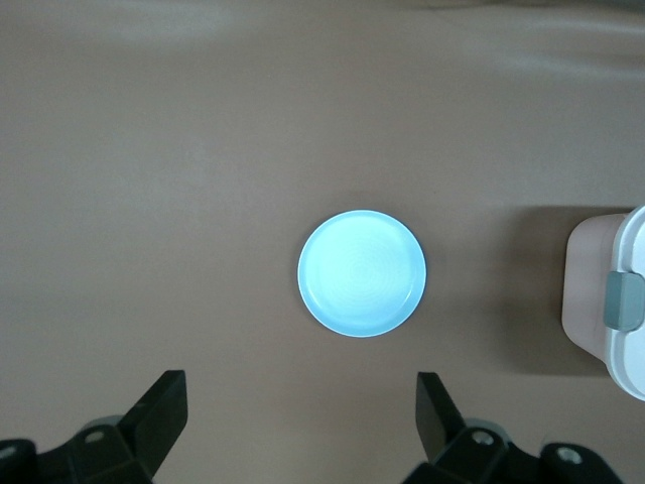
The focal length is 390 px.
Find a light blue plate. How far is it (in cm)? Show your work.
Pixel: (361, 266)
Opposite edges: (298, 273), (425, 273)
Span in pixels = 425 - 298 = 127 px
Physical span ~ 18.6 cm
Distance from the camera = focal length * physical span / span in pixels = 390 * 18.6 / 127 = 57.1 cm
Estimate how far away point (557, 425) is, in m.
0.60
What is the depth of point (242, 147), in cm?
57.1
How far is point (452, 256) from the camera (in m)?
0.58
